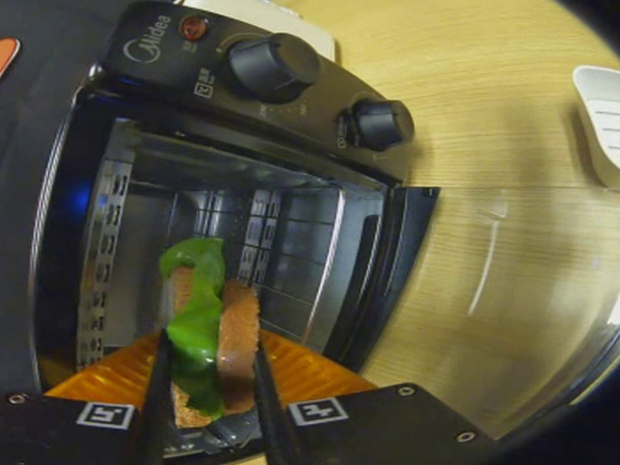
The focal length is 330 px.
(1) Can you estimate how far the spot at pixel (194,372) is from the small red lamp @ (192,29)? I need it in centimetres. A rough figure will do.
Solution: 16 cm
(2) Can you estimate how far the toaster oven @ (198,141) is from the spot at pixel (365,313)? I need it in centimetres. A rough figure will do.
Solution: 15 cm
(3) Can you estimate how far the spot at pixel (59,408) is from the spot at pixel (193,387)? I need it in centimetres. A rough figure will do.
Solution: 7 cm
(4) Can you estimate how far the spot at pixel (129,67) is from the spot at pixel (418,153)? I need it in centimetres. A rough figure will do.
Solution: 18 cm
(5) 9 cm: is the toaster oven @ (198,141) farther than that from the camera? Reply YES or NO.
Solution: YES
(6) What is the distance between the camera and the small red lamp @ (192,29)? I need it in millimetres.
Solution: 95 mm
